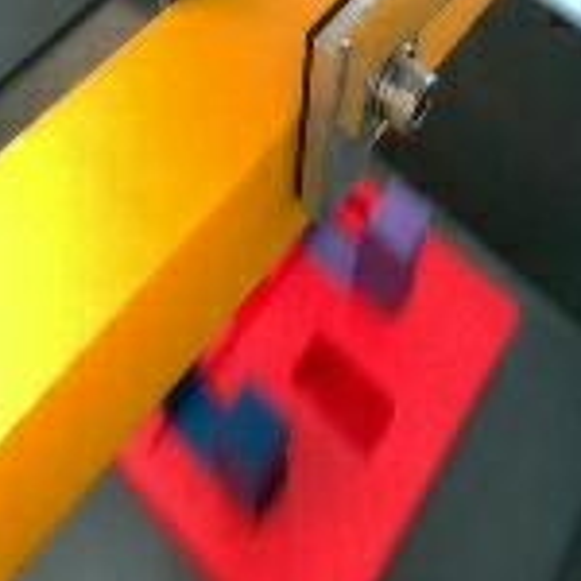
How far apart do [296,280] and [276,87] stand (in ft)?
0.929

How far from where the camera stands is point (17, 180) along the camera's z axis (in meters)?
0.125

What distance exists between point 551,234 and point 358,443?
18.3cm

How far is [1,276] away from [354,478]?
280 millimetres

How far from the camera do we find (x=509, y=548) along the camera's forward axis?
0.414 m

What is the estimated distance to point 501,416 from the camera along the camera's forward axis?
1.475 ft

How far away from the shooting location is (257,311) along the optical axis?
434mm

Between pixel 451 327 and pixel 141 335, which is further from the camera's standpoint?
pixel 451 327

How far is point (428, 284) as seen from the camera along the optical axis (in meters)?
0.423

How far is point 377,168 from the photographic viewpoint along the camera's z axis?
20.72 inches

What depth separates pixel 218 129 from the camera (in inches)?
5.46

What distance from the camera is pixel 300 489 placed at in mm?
360

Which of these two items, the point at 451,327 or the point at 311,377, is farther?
the point at 311,377

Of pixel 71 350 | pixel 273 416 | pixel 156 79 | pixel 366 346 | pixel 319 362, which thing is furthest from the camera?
pixel 319 362

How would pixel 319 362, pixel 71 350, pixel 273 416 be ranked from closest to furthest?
pixel 71 350 < pixel 273 416 < pixel 319 362

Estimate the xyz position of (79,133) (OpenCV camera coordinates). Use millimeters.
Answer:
(-48, -27, 132)

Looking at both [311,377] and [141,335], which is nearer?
[141,335]

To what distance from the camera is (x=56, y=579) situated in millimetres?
377

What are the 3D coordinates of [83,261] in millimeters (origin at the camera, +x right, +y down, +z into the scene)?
(-42, -4, 120)

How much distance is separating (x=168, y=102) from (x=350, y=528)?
260 mm

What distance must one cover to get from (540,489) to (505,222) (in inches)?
5.80

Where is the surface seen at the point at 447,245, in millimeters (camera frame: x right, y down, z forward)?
(125, -28, 502)

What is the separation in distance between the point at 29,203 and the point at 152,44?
0.150 feet
